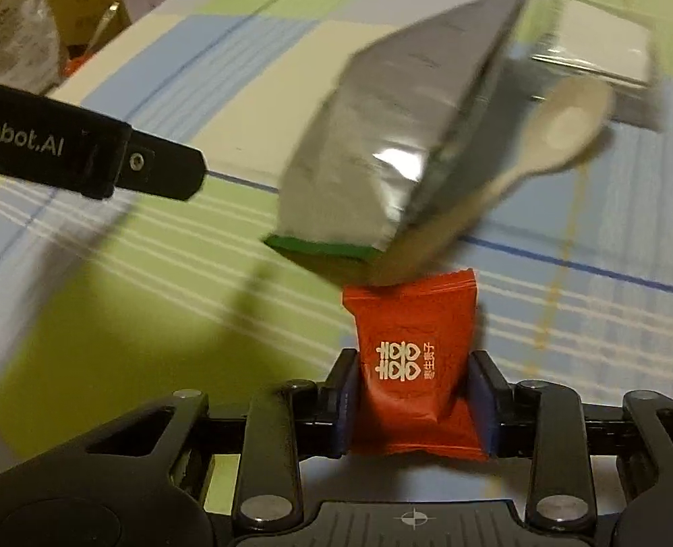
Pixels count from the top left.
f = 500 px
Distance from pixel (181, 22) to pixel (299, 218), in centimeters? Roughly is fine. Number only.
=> 32
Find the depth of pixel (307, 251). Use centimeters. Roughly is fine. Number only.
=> 20
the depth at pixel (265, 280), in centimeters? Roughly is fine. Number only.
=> 21
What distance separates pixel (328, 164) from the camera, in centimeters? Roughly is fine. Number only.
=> 20
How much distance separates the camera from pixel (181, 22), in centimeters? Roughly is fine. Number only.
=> 41
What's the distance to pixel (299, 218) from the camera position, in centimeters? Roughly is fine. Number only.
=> 20
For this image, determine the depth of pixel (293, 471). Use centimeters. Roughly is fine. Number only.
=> 7
